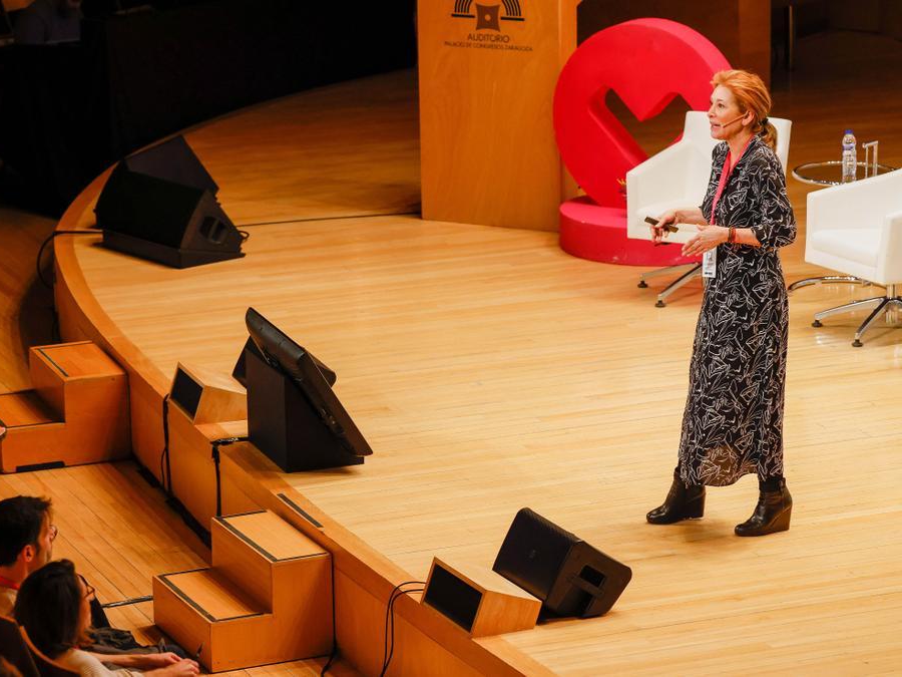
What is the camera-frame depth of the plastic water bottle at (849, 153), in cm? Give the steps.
Edge pixels: (849, 129), (849, 182)
True span across the view ≈ 20.5 cm
Span in pixels = 182 - 129 = 53 px
Focal length ≈ 3260 px
Distance from the camera = focal length * true span / span in pixels = 3260 * 20.5 / 53 = 1260.9 cm
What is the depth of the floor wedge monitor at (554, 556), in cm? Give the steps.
Edge pixels: (502, 542), (612, 606)
True span across the view ≈ 30.2 cm
Span in pixels = sqrt((612 - 502)^2 + (606 - 542)^2) = 127 px
Distance from the camera = focal length * true span / span in pixels = 3260 * 30.2 / 127 = 775.2 cm
